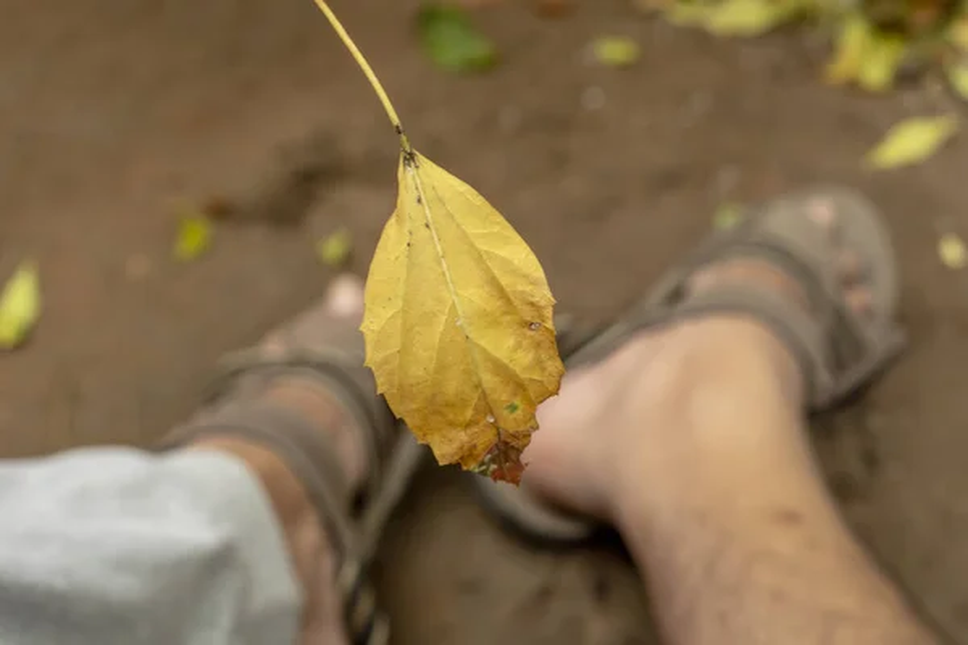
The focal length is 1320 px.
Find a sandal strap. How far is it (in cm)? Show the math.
Location: (291, 452)
Edges: (220, 410), (352, 532)
Size in the image = √((352 − 220)² + (532 − 410)²) = 180 px
Physical size ≈ 8.4 cm
Depth = focal length × physical size ÷ size in the image = 1320 × 8.4 ÷ 180 = 61.6 cm
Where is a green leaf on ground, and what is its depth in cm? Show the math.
Location: (912, 141)
Edges: (867, 163), (957, 120)
Size in the image = √((957 − 867)² + (163 − 120)²) = 100 px
Physical size ≈ 5.9 cm
Depth = focal length × physical size ÷ size in the image = 1320 × 5.9 ÷ 100 = 77.9 cm
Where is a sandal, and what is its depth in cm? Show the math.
Location: (801, 329)
Edges: (484, 507), (884, 229)
Size in the image = √((884 − 484)² + (507 − 229)²) = 487 px
Physical size ≈ 25.6 cm
Depth = focal length × physical size ÷ size in the image = 1320 × 25.6 ÷ 487 = 69.4 cm
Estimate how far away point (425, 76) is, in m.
0.81
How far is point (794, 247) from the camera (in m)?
0.70
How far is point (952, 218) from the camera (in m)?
0.74
